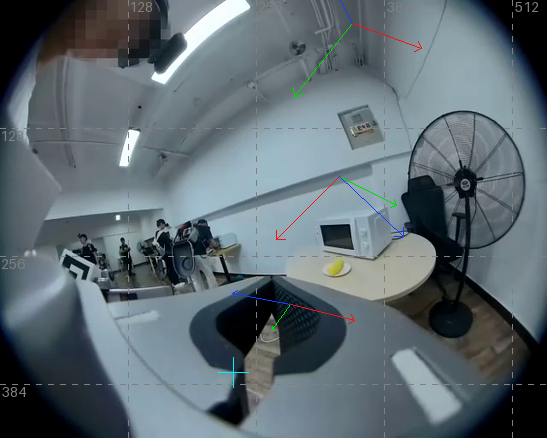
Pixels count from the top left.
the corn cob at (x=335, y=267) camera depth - 2.0 feet
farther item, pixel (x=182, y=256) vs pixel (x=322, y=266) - Pixel (x=182, y=256)
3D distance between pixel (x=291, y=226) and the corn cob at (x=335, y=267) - 4.5 feet
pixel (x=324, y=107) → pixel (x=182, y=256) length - 9.0 feet
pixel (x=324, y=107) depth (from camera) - 4.6 feet
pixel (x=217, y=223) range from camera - 8.9 feet
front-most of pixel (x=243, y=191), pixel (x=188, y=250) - Pixel (x=188, y=250)
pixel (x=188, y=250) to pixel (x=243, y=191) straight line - 4.0 feet
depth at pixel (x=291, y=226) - 6.5 feet
